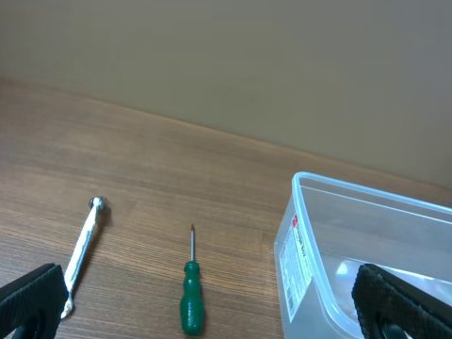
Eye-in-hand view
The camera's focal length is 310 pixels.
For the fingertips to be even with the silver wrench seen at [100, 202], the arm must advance 21.5 centimeters.
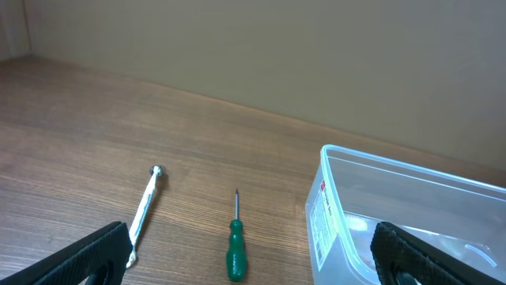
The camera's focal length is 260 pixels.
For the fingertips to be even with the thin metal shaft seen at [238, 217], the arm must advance 17.7 centimeters.
